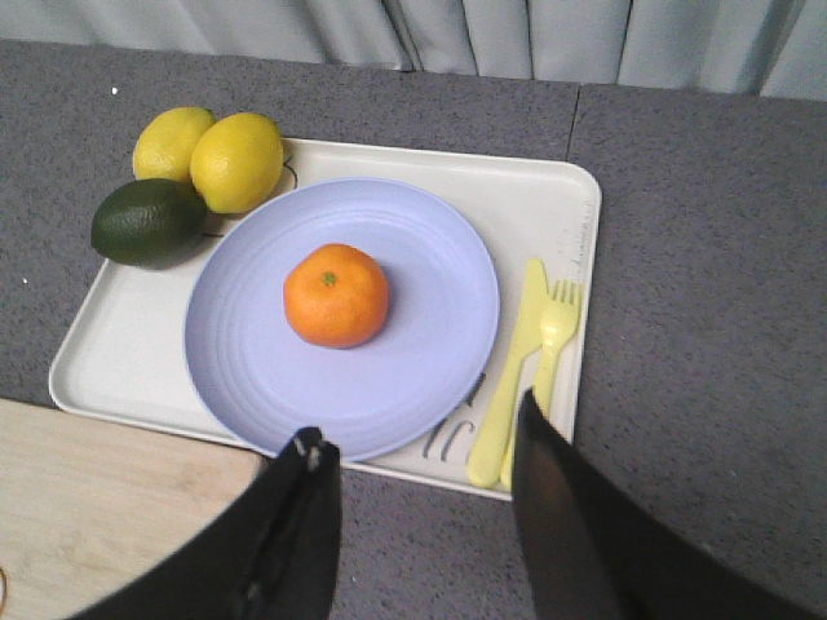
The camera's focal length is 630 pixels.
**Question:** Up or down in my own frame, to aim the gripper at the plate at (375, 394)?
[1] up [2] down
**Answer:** 2

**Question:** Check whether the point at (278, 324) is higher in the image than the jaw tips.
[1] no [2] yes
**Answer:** 2

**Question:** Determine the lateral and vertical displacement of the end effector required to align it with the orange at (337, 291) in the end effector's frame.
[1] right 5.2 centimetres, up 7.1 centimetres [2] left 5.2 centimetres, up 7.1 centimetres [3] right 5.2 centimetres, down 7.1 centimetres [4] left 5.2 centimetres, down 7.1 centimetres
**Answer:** 4

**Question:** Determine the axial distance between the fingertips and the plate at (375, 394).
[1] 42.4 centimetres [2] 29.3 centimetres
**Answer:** 2

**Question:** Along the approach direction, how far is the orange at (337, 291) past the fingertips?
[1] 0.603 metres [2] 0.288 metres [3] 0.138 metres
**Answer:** 2

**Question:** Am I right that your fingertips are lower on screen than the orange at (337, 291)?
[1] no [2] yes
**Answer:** 2

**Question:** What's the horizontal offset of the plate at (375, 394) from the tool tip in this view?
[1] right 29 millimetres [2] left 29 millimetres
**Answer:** 2

